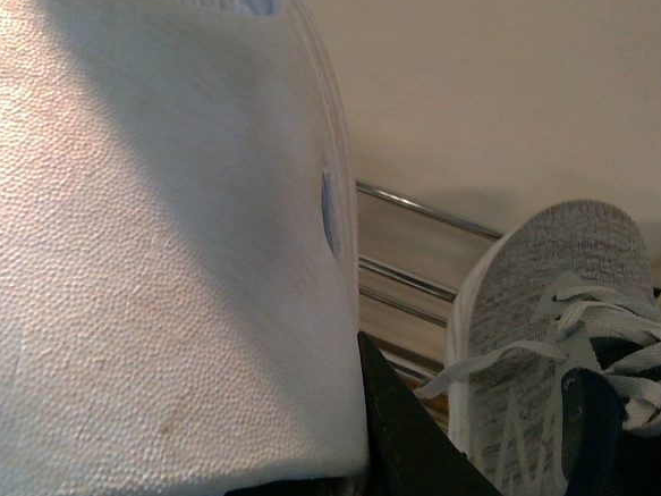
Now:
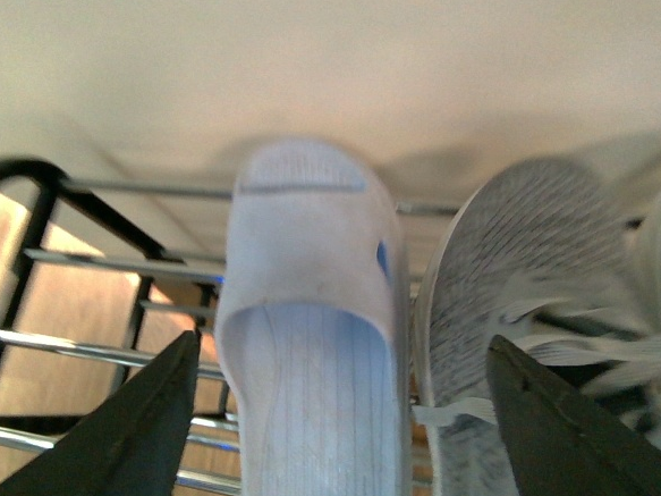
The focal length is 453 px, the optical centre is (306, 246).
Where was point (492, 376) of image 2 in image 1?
on the gripper
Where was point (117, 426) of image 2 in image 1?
on the gripper
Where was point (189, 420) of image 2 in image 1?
on the gripper
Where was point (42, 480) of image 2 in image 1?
on the gripper
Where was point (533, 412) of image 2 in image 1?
on the gripper
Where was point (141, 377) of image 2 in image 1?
on the gripper
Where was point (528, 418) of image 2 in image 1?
on the gripper
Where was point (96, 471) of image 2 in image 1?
on the gripper
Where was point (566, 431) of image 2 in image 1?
on the gripper
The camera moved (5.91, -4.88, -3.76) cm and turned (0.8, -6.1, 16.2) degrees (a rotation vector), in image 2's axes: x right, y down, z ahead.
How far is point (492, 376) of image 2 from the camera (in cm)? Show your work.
Same point in image 1: it moves with the camera, so can't triangulate
Depth ≈ 9.3 cm
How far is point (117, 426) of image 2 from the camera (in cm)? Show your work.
Same point in image 1: it moves with the camera, so can't triangulate
Depth ≈ 7.0 cm
